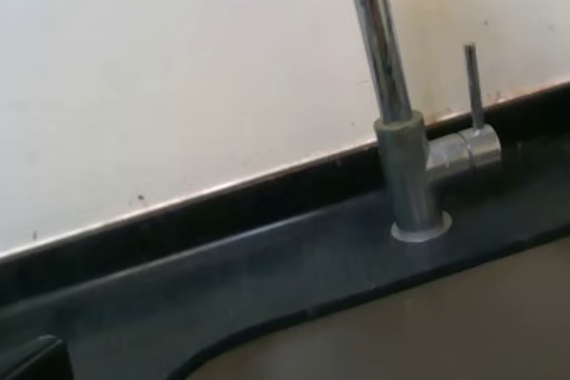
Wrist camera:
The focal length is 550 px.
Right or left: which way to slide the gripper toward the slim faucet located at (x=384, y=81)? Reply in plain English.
For alignment with the slim faucet located at (x=384, y=81), the direction of travel is right.
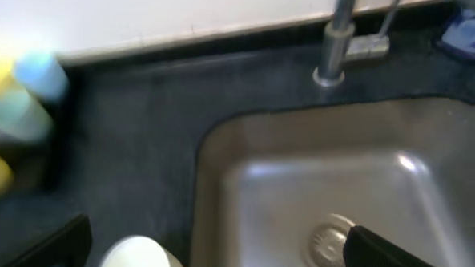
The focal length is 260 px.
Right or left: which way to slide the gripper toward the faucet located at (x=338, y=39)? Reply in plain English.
For alignment with the faucet located at (x=338, y=39), the direction of travel is right.
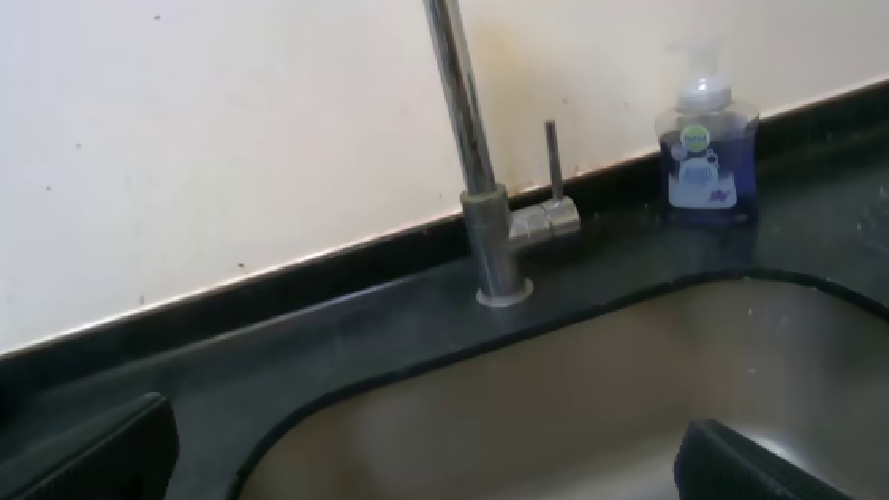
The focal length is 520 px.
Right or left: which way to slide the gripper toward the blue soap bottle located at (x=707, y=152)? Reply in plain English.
For alignment with the blue soap bottle located at (x=707, y=152), the direction of travel is right.
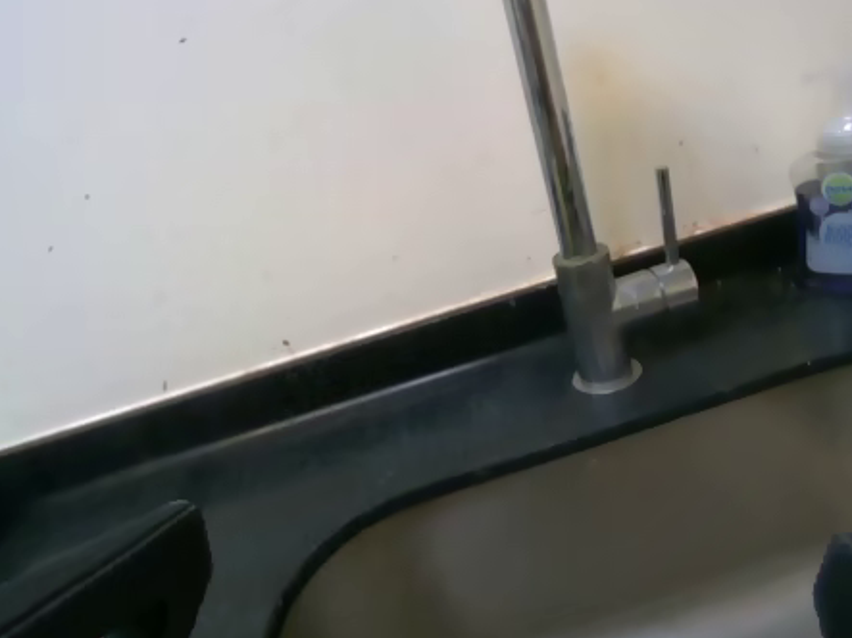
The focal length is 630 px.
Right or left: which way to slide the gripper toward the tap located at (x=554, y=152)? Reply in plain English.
For alignment with the tap located at (x=554, y=152), the direction of travel is right.
